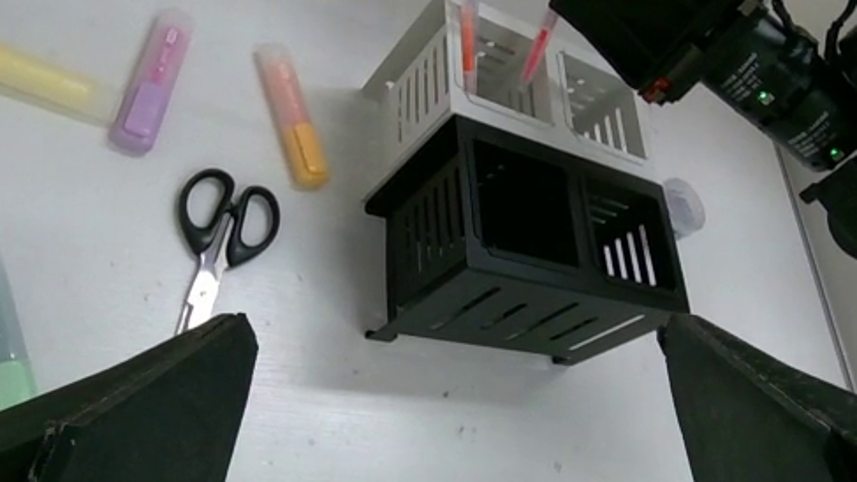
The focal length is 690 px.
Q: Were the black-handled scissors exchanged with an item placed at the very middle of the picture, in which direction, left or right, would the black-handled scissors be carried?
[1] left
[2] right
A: [2]
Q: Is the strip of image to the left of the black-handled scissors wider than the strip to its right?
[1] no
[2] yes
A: [1]
